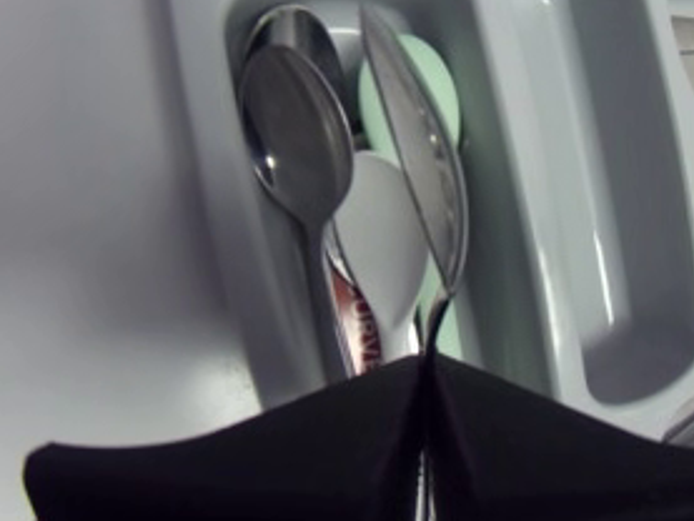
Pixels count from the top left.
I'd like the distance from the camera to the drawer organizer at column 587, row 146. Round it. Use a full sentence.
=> From the lens, the drawer organizer at column 587, row 146 is about 0.16 meters away.
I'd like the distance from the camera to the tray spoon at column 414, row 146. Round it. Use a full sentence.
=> From the lens, the tray spoon at column 414, row 146 is about 0.12 meters away.
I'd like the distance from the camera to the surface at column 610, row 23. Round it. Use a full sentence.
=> From the lens, the surface at column 610, row 23 is about 0.14 meters away.
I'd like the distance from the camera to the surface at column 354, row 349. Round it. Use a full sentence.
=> From the lens, the surface at column 354, row 349 is about 0.14 meters away.
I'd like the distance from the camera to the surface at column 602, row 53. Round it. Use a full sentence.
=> From the lens, the surface at column 602, row 53 is about 0.14 meters away.
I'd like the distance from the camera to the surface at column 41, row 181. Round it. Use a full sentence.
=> From the lens, the surface at column 41, row 181 is about 0.14 meters away.
